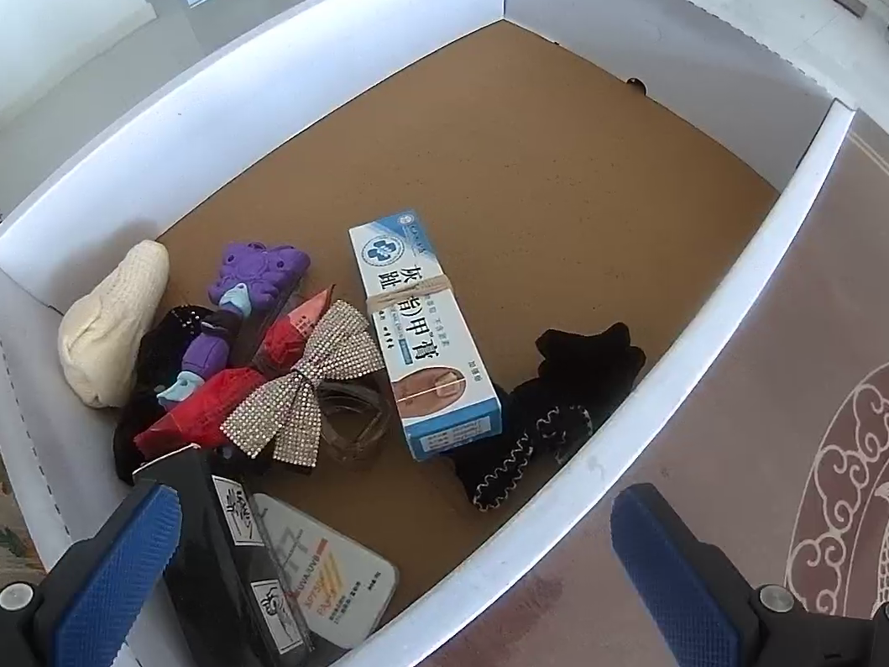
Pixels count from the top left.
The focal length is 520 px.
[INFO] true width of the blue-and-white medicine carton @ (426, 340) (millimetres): 39
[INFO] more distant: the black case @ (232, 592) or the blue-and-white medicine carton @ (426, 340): blue-and-white medicine carton
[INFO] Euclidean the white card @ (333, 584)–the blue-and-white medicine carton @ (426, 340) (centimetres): 11.9
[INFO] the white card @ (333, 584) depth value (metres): 0.217
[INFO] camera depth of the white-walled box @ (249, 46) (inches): 10.6
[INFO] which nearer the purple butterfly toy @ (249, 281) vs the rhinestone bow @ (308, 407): rhinestone bow
